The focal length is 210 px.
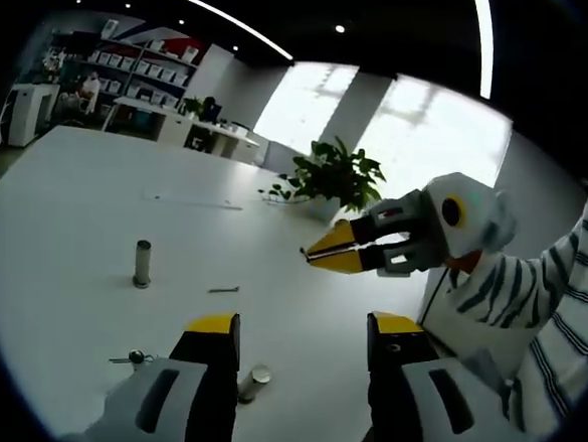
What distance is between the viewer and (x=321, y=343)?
293 mm

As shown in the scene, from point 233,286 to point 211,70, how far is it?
18.242 ft

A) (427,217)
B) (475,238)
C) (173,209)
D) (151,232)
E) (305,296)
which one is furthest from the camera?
(173,209)

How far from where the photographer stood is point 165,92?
3.471 metres

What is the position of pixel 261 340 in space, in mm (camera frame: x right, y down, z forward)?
(-44, 161, 253)

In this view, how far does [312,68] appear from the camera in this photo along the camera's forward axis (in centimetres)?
333.8

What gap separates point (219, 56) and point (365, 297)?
5770mm

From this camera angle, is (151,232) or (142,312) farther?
(151,232)

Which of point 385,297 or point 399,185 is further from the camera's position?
point 399,185

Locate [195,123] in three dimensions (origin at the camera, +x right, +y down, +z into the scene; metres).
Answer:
(-1.403, -1.379, 2.558)

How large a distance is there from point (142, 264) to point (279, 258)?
1.022 ft

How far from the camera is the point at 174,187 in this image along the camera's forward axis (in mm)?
521

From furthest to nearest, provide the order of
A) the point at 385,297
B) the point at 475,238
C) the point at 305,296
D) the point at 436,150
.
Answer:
1. the point at 436,150
2. the point at 385,297
3. the point at 305,296
4. the point at 475,238

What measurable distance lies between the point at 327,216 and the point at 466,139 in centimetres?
224.4

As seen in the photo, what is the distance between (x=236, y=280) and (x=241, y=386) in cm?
20.0

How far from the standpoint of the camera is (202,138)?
12.525ft

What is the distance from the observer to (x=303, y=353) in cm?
26.1

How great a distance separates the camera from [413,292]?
67.4cm

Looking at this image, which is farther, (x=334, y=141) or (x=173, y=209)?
(x=334, y=141)

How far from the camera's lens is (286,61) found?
3.745 meters

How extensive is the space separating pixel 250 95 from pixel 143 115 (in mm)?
2561

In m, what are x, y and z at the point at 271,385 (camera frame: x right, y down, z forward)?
(-0.028, 0.192, 0.195)

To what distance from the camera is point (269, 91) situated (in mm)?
3973
